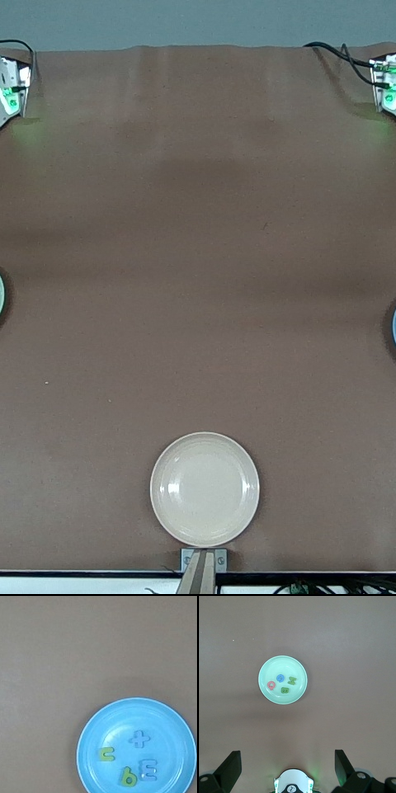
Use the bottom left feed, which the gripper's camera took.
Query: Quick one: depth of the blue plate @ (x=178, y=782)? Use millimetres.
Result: 612mm
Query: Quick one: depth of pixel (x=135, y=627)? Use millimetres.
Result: 656mm
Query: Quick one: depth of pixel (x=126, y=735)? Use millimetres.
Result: 634mm
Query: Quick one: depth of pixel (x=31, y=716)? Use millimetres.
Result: 646mm
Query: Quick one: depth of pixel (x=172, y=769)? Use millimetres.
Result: 624mm
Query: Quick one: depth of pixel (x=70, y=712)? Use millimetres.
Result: 645mm
